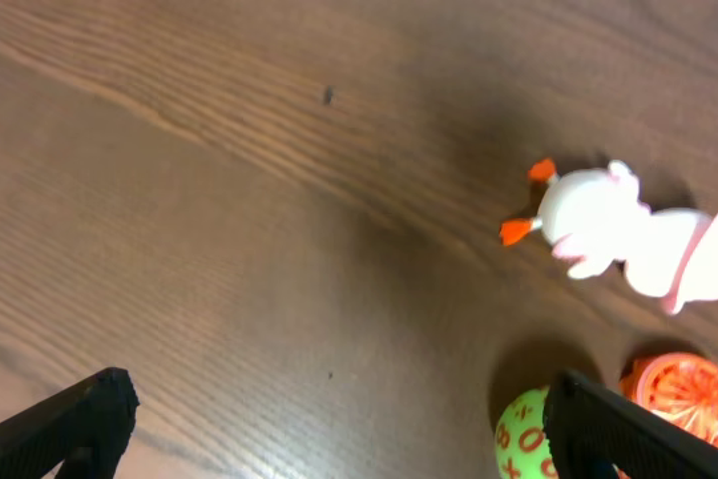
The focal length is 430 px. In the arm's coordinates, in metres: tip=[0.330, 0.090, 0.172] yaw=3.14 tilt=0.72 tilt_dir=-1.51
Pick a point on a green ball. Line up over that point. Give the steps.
Green ball: pixel (521, 446)
Where the gripper would land: (344, 369)
Error right in the image ≈ 0.087 m
Error up in the image ≈ -0.034 m
Image right, in the arm's axes = (cos(yaw), sin(yaw)) = (cos(3.14), sin(3.14)) = (-1.000, 0.002)
Image up, in the arm's axes = (-sin(yaw), cos(yaw)) = (-0.002, -1.000)
Move = error right · image right + error up · image up = 0.087 · (-1.000, 0.002) + (-0.034) · (-0.002, -1.000) = (-0.087, 0.034) m
New position = tip + move = (0.330, 0.090) + (-0.087, 0.034) = (0.243, 0.124) m
Length of the move = √((-0.087)² + 0.034²) = 0.093 m
Lined up before the move (within 0.02 m)? 0.093 ≥ 0.02, so no
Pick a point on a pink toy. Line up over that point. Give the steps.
Pink toy: pixel (681, 248)
Where the gripper would land: (344, 369)
Error right in the image ≈ 0.183 m
Error up in the image ≈ 0.064 m
Image right, in the arm's axes = (cos(yaw), sin(yaw)) = (cos(3.14), sin(3.14)) = (-1.000, 0.002)
Image up, in the arm's axes = (-sin(yaw), cos(yaw)) = (-0.002, -1.000)
Move = error right · image right + error up · image up = 0.183 · (-1.000, 0.002) + 0.064 · (-0.002, -1.000) = (-0.183, -0.064) m
New position = tip + move = (0.330, 0.090) + (-0.183, -0.064) = (0.147, 0.026) m
Length of the move = √((-0.183)² + (-0.064)²) = 0.194 m
Lined up before the move (within 0.02 m)? 0.194 ≥ 0.02, so no
